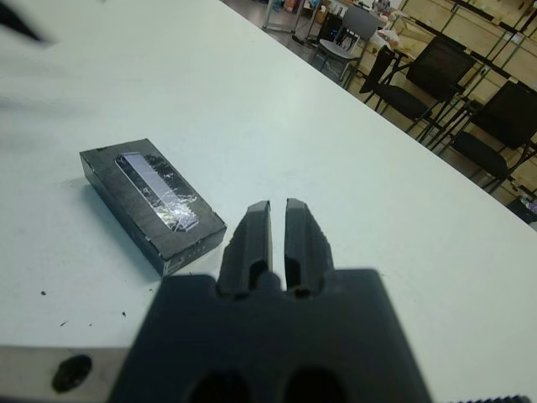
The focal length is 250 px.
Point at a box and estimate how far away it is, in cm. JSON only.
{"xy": [174, 227], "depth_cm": 17.7}
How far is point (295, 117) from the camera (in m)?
0.431
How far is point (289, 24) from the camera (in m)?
3.750
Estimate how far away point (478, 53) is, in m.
2.008
